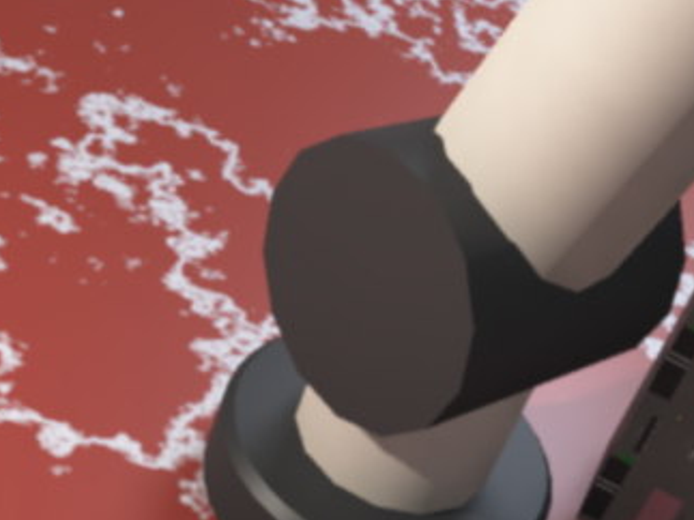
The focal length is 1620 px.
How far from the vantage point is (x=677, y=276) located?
57.0cm

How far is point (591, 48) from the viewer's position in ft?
1.515

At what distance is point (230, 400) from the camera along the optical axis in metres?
0.614

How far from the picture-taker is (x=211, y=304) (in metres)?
0.707

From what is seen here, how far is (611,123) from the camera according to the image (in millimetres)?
470

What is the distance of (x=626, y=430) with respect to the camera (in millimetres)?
638

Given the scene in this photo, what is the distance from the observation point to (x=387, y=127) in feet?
1.760

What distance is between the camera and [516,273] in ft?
1.676
